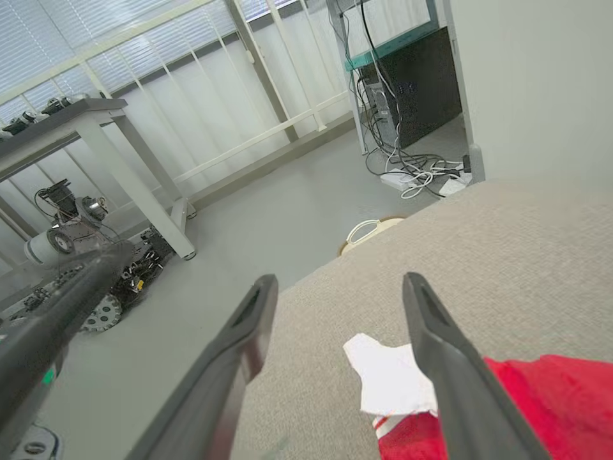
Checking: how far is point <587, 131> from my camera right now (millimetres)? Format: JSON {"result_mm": 512}
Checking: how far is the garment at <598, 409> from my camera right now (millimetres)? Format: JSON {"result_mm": 156}
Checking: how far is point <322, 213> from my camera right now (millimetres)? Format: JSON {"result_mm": 1552}
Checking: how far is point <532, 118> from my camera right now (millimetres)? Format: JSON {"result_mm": 606}
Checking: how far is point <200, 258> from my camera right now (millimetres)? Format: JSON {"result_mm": 1799}
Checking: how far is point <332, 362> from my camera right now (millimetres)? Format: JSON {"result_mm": 290}
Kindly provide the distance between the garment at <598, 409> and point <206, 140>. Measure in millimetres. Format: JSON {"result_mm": 2255}
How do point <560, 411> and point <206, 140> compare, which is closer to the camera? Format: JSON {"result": "point <560, 411>"}
